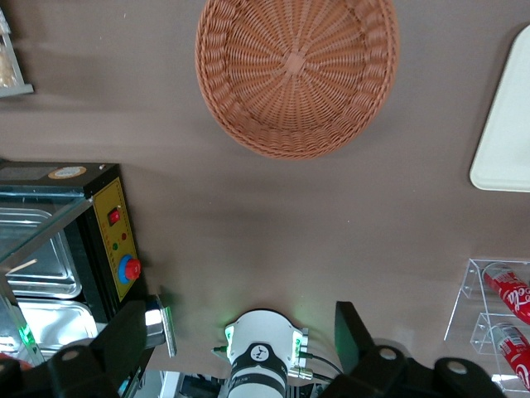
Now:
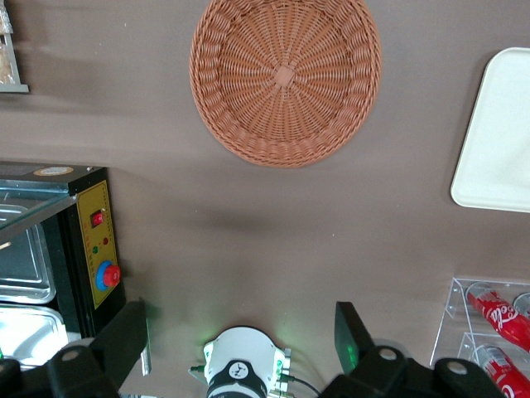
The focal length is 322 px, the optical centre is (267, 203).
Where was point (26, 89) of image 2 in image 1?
[30, 90]
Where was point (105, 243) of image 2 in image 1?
[124, 238]
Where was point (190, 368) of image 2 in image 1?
[213, 349]
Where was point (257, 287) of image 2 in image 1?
[273, 273]
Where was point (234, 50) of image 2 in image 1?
[241, 38]
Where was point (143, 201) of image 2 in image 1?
[157, 195]
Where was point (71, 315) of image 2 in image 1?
[98, 308]
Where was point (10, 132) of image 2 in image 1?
[20, 132]
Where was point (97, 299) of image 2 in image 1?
[121, 292]
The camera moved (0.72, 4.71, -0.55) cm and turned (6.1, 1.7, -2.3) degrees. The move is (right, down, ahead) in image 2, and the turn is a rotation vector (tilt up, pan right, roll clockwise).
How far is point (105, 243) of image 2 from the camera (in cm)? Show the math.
Match in image 1: (124, 238)
Lens distortion: small
Corrected for the turn = (124, 238) rotated by (-6.1, -1.7, 2.3) degrees = (108, 268)
Shift in y = 268 - 243 = 25 px
Pixels from centre = 268 - 203 = 65 px
Depth = (focal length · move down - pixels from centre · move ahead) / shift = (322 · 4.71 - 65 · (-0.55)) / 25 = (1516.62 - (-35.75)) / 25 = 1552.37 / 25 = 62.1 cm
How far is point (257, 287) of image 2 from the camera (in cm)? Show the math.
Match in image 1: (273, 273)
Lens distortion: small
Corrected for the turn = (273, 273) rotated by (-6.1, -1.7, 2.3) degrees = (260, 310)
Shift in y = 310 - 287 = 23 px
Pixels from centre = 310 - 203 = 107 px
Depth = (focal length · move down - pixels from centre · move ahead) / shift = (322 · 4.71 - 107 · (-0.55)) / 23 = (1516.62 - (-58.85)) / 23 = 1575.47 / 23 = 68.5 cm
